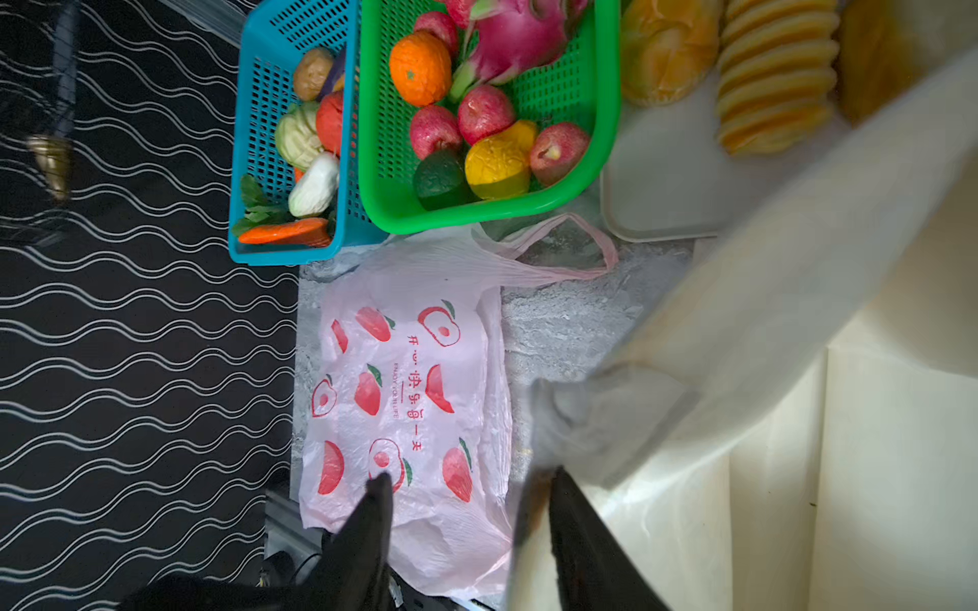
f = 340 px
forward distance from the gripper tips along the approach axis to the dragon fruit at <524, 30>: 302 millimetres
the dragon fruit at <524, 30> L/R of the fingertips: right
